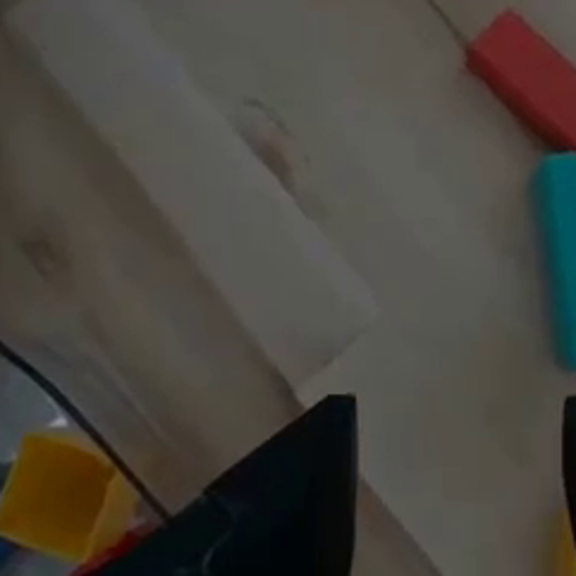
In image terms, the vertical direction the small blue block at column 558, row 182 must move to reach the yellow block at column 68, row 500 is down.
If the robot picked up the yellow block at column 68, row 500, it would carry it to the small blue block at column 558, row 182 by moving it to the right in the frame.
